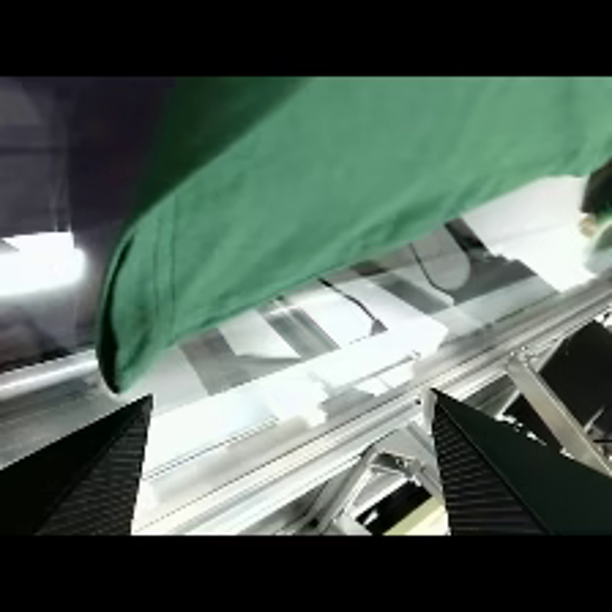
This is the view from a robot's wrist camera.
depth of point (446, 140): 12 inches
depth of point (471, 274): 18 inches
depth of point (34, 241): 8 inches
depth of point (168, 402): 12 inches
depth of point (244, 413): 15 inches
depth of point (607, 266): 28 inches
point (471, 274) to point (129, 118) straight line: 13 inches
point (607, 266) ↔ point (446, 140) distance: 19 inches
